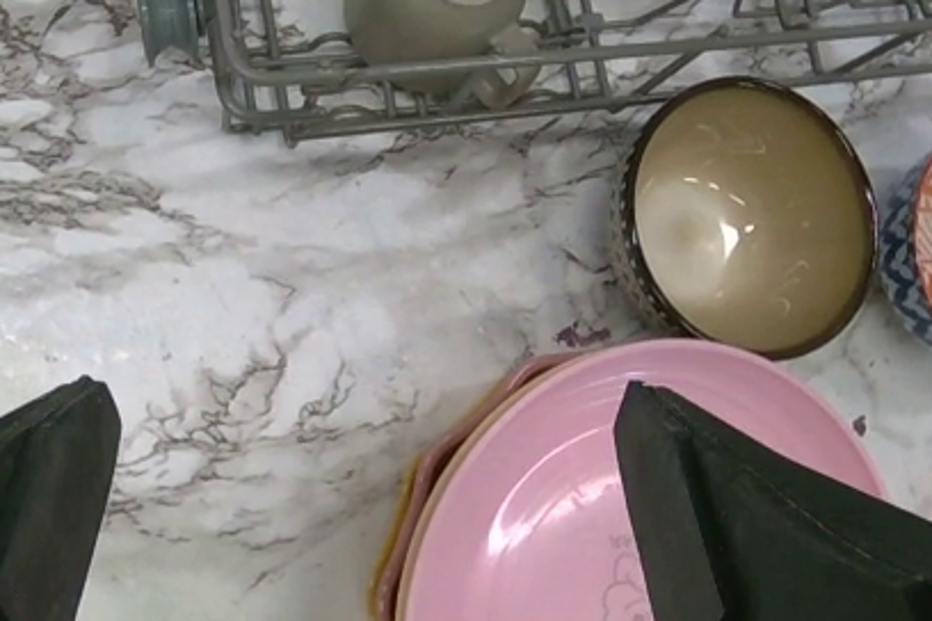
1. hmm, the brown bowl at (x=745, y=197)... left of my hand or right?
right
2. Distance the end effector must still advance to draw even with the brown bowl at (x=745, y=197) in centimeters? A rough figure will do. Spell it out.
twenty centimetres
